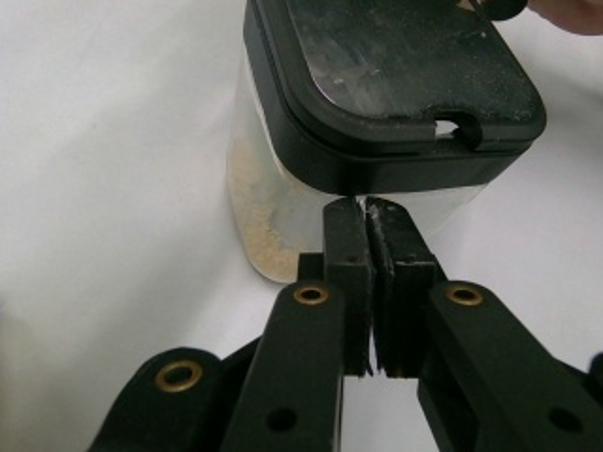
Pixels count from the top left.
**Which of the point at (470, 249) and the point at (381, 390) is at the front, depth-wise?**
The point at (381, 390).

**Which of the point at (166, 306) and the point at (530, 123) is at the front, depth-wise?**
The point at (530, 123).

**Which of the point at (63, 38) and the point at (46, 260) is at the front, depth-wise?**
The point at (46, 260).

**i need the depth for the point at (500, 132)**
~0.097 m.

